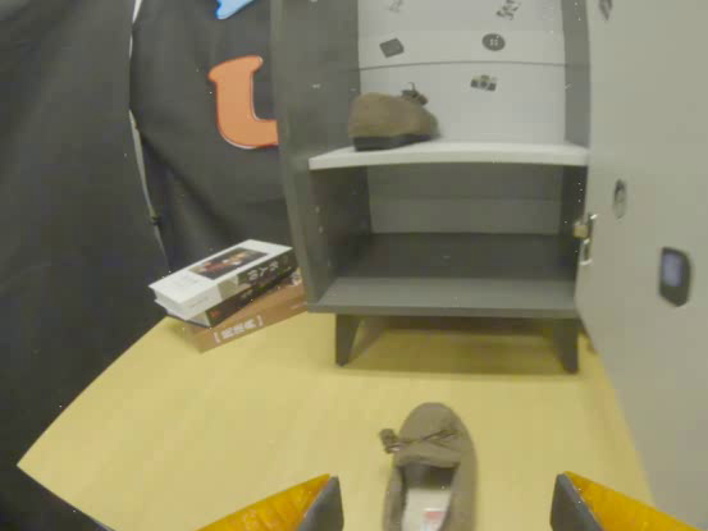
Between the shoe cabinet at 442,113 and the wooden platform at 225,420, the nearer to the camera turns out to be the wooden platform.
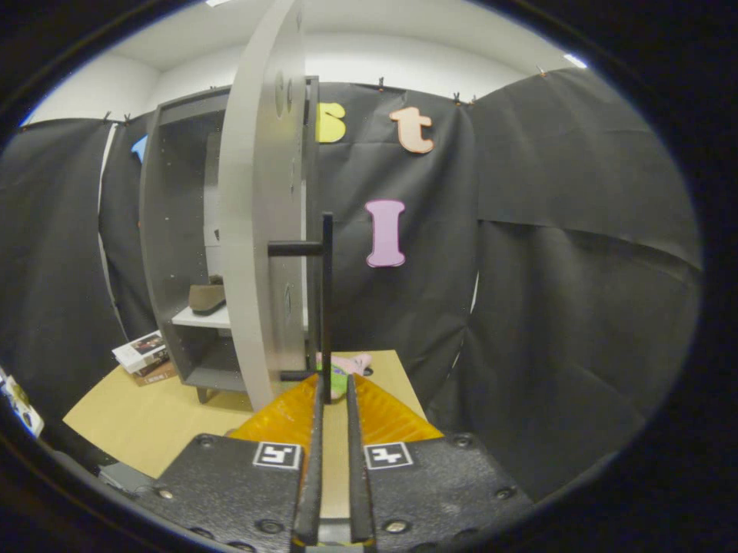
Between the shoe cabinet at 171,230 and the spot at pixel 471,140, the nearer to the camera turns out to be the shoe cabinet at 171,230.
